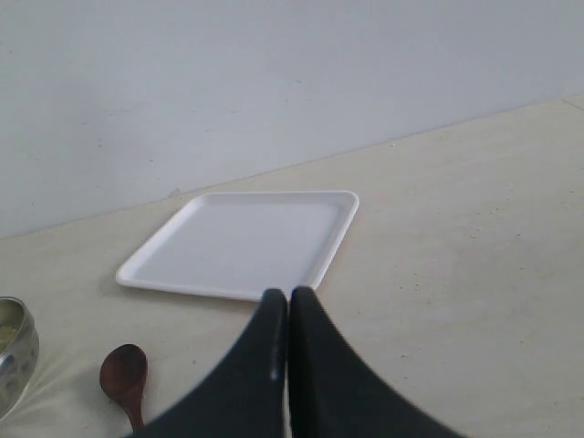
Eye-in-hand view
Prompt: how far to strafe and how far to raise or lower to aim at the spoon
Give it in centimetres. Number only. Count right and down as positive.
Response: (-14.0, 20.0)

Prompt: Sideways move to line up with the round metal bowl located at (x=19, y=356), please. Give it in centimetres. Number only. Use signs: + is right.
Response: -23.2

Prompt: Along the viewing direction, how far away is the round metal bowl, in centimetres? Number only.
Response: 39.5

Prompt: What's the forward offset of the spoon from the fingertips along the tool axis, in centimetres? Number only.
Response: 21.7

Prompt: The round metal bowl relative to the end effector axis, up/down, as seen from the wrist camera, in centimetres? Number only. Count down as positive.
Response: 19.3

